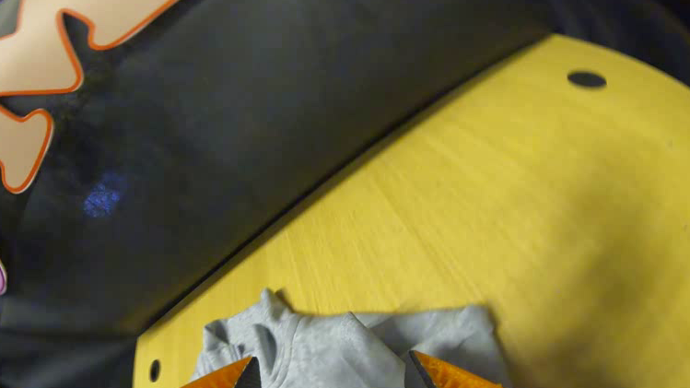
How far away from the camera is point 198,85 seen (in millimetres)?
248

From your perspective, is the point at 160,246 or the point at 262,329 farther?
the point at 160,246

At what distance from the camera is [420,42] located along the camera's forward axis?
11.35 inches

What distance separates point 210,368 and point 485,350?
0.319m

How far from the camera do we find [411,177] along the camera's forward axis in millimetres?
350

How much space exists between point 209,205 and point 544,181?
0.364m

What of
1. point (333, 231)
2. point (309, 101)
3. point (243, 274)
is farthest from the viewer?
point (243, 274)

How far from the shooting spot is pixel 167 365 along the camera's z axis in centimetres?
36.5

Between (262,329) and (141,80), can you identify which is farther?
(262,329)

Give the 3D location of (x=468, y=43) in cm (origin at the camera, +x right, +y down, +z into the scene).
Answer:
(16.1, -23.0, 31.8)

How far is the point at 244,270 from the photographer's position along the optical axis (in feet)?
1.366

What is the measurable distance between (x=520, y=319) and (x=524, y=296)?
2.1 centimetres

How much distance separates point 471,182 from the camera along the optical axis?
11.55 inches

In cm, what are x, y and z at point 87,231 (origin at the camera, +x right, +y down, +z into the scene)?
(-32.8, 3.7, 26.9)

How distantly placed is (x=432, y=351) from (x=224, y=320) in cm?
30.5

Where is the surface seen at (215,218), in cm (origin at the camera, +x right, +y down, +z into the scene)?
(-16.3, 3.2, 34.7)

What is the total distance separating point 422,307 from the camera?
23.0cm

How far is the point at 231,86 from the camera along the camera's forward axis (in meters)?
0.261

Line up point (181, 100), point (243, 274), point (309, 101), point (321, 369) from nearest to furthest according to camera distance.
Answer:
point (321, 369) < point (181, 100) < point (309, 101) < point (243, 274)

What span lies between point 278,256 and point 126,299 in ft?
0.912

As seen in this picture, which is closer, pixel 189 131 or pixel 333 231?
pixel 189 131

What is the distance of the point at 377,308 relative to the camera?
25.4cm

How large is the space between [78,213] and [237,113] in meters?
0.243
